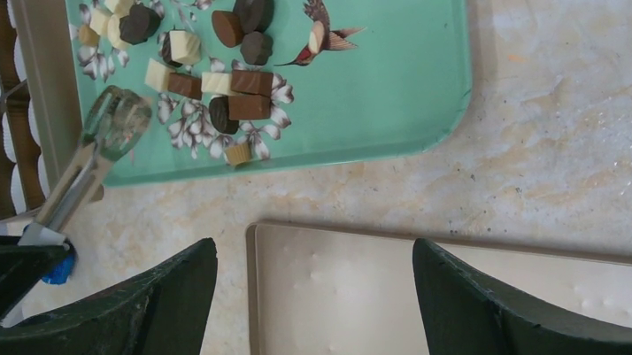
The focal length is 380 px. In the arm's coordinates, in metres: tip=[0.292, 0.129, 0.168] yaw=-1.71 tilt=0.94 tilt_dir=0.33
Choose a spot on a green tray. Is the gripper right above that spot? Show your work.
Green tray: at (373, 103)
Going straight down, the gripper lands at: (428, 209)
Offset right in the image ≈ -0.041 m
Offset up in the image ≈ 0.079 m
Image right, in the arm's axes = (cos(yaw), sin(yaw)) = (cos(-1.71), sin(-1.71)) = (-0.139, -0.990)
Image up, in the arm's axes = (-sin(yaw), cos(yaw)) = (0.990, -0.139)
Move = offset right × image right + offset up × image up = -0.041 × (-0.139, -0.990) + 0.079 × (0.990, -0.139) = (0.084, 0.030) m
New position = tip + move = (0.292, 0.129) + (0.084, 0.030) = (0.376, 0.159) m
Length of the move = √(0.084² + 0.030²) = 0.089 m
Lined up (within 0.02 m)? 0.089 ≥ 0.02, so no
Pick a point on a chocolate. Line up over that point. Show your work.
Chocolate: at (258, 42)
Going straight down, the gripper lands at: (428, 209)
Offset right in the image ≈ -0.135 m
Offset up in the image ≈ 0.133 m
Image right, in the arm's axes = (cos(yaw), sin(yaw)) = (cos(-1.71), sin(-1.71)) = (-0.139, -0.990)
Image up, in the arm's axes = (-sin(yaw), cos(yaw)) = (0.990, -0.139)
Move = offset right × image right + offset up × image up = -0.135 × (-0.139, -0.990) + 0.133 × (0.990, -0.139) = (0.150, 0.115) m
New position = tip + move = (0.292, 0.129) + (0.150, 0.115) = (0.442, 0.244) m
Length of the move = √(0.150² + 0.115²) = 0.189 m
Already lined up (within 0.02 m)? 0.189 ≥ 0.02, so no
